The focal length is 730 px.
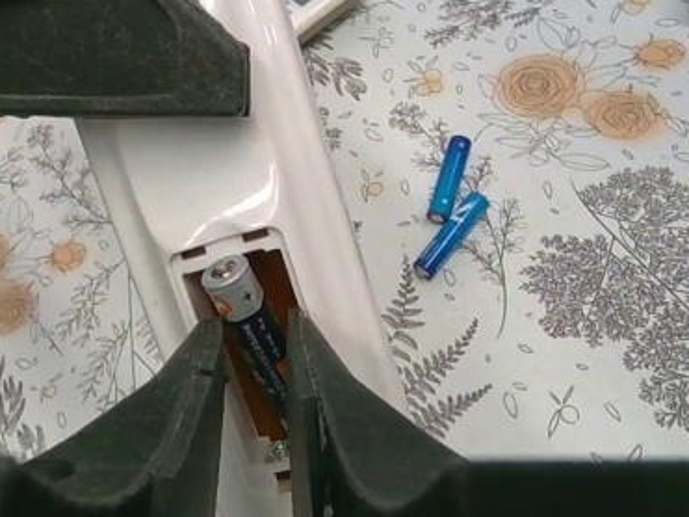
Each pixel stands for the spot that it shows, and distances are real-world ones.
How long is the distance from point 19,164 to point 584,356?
1.040 ft

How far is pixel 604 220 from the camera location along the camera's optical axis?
0.32 metres

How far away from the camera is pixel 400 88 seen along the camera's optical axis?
0.37 meters

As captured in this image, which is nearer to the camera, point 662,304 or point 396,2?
point 662,304

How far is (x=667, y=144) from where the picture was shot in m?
0.33

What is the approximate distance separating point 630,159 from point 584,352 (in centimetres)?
9.3

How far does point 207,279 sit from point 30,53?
5.4 centimetres

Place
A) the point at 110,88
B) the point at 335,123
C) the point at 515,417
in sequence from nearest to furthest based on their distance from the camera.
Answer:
the point at 110,88 → the point at 515,417 → the point at 335,123

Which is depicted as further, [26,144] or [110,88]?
[26,144]

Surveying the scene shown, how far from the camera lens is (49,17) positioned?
125mm

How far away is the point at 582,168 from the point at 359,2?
162 mm

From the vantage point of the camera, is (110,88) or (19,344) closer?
(110,88)

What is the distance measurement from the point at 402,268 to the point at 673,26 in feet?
0.58

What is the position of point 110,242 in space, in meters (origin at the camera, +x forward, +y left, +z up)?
(0.364, 0.120, 0.008)

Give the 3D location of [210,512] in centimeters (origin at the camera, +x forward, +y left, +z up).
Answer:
(12.4, 2.3, -4.3)

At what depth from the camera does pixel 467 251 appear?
12.67 inches

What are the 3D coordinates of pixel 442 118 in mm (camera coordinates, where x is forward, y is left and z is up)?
(360, -47, 68)

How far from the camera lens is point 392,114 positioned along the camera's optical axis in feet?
1.21

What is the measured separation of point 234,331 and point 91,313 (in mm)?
220

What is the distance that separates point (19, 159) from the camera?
40.8 centimetres

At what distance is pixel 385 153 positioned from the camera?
35.6 cm

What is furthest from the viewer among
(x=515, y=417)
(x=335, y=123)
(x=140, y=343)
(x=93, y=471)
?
(x=335, y=123)

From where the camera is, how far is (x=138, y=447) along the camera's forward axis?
0.08 meters
